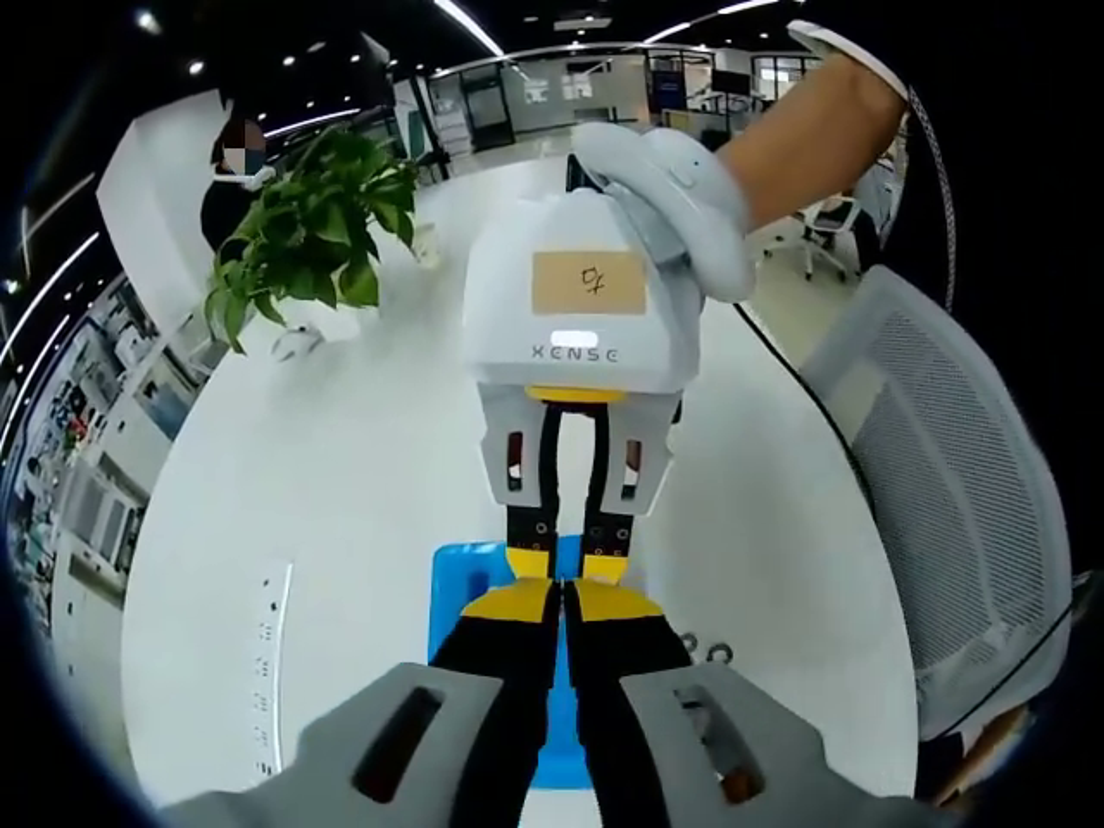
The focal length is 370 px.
What would the tan sticker measure tip to tip? Reply in plain English.
Taking its longest dimension, the tan sticker measures about 2.5 centimeters.

